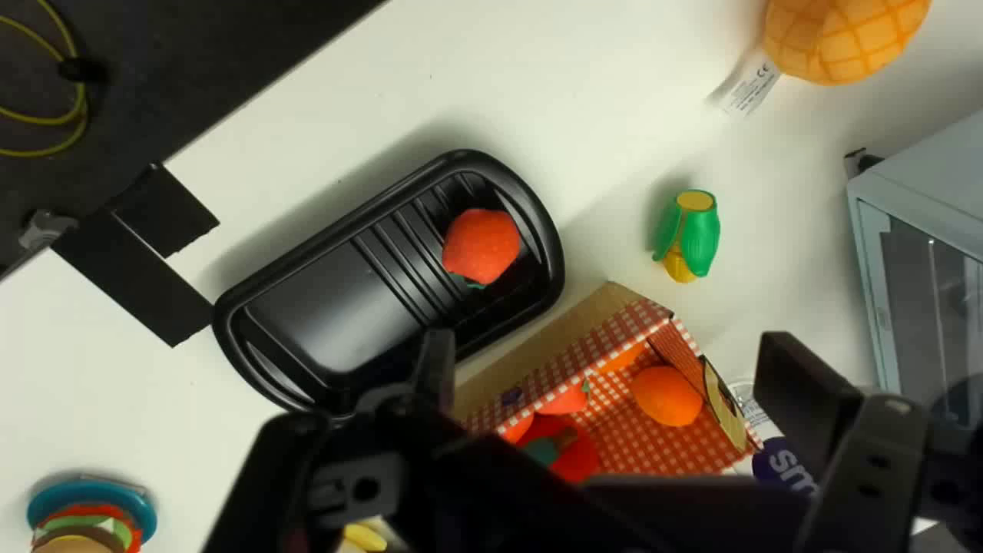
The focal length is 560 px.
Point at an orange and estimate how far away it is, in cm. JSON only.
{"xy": [666, 398], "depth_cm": 47.7}
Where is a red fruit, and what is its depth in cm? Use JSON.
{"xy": [482, 235], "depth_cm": 38.2}
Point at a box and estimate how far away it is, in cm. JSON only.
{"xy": [619, 335], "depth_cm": 39.2}
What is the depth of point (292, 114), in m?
0.364
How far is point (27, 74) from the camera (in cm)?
99.6
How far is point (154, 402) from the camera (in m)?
0.455
